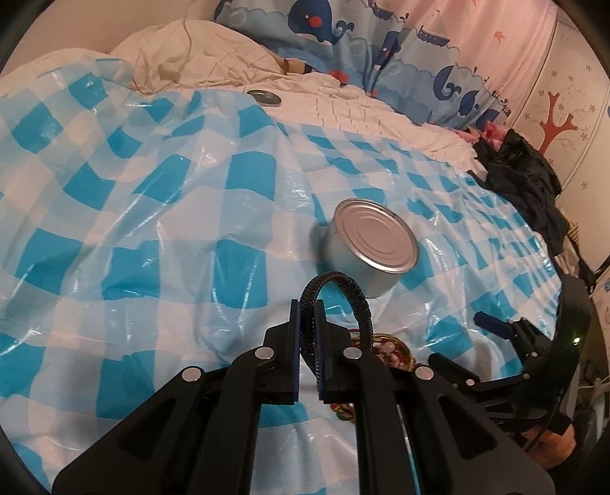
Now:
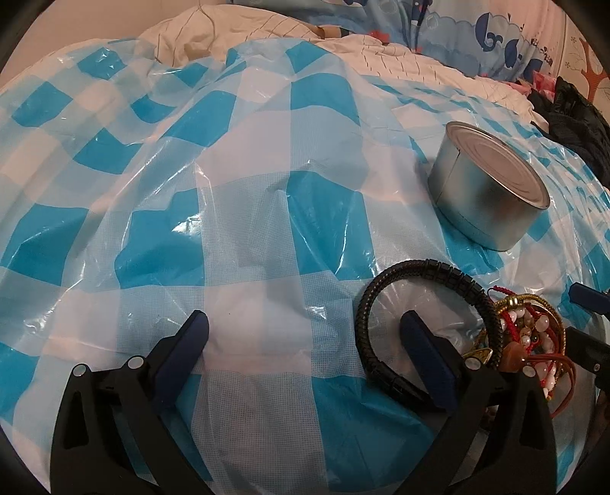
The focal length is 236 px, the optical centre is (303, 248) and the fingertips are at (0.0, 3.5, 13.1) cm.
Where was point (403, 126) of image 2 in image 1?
[314, 193]
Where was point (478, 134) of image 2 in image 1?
[370, 207]
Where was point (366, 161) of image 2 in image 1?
[272, 230]
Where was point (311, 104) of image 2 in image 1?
[239, 186]
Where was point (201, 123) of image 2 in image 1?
[163, 183]
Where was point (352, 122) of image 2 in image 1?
[267, 199]
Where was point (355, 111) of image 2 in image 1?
[273, 188]
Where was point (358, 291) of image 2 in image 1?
[253, 316]
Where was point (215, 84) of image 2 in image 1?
[177, 145]
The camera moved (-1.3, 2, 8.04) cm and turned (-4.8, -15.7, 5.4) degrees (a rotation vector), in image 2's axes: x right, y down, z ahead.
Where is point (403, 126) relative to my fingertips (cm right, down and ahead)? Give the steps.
Match in image 1: (314, 193)
Lens distortion: too large to triangulate
Depth by eye ≈ 20.9 cm
Right of the camera ≈ 10.6 cm
Down from the camera ≈ -12.9 cm
Offset = (right, down, depth) - fingertips = (10.6, -12.9, 20.9) - (0.0, 3.5, 13.1) = (10.6, -16.4, 7.8) cm
Would the fingertips close on that exact spot? no
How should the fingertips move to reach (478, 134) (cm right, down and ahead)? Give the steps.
Match in image 1: (370, 207)
Lens distortion: too large to triangulate
Depth by eye ≈ 13.7 cm
Right of the camera ≈ 14.5 cm
Down from the camera ≈ -9.5 cm
Offset = (right, down, depth) - fingertips = (14.5, -9.5, 13.7) - (0.0, 3.5, 13.1) = (14.5, -13.0, 0.6) cm
Would the fingertips close on that exact spot? no
